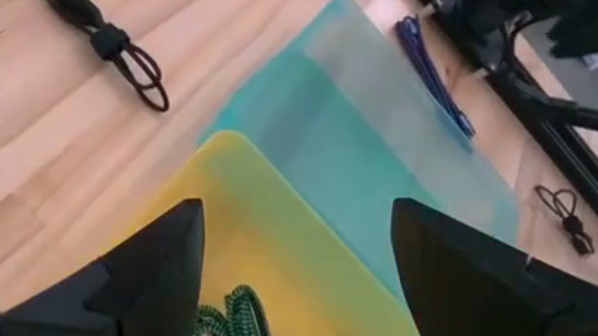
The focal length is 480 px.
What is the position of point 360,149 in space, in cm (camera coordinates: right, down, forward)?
(5.6, -1.8, 45.1)

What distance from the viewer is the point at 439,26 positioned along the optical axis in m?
0.617

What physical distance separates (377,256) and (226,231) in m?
0.146

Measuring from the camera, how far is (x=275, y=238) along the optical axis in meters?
0.325

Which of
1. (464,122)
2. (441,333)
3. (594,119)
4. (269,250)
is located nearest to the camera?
(441,333)

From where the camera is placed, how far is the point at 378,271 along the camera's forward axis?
413 millimetres

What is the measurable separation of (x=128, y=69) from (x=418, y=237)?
0.271m

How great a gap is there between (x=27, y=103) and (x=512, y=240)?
1.297ft

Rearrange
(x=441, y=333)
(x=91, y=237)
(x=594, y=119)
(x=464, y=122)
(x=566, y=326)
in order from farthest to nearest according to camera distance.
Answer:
(x=594, y=119), (x=464, y=122), (x=91, y=237), (x=441, y=333), (x=566, y=326)

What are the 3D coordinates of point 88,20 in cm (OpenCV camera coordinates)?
(-14.0, -9.8, 30.3)

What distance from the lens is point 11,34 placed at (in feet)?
0.927

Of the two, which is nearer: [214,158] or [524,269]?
[524,269]

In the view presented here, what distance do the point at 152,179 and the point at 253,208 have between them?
70 millimetres

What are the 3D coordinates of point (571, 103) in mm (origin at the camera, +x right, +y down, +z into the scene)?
(346, -83, 638)

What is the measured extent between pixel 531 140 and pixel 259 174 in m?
0.506

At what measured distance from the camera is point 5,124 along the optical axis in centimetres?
26.5

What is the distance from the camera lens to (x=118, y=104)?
0.314m

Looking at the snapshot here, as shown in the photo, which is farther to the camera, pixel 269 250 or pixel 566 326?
pixel 269 250

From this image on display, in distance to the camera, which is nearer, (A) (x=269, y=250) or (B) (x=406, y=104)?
(A) (x=269, y=250)

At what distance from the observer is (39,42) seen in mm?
292

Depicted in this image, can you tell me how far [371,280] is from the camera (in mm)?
312

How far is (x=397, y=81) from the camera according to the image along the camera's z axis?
432mm

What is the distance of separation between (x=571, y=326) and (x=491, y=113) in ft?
2.010
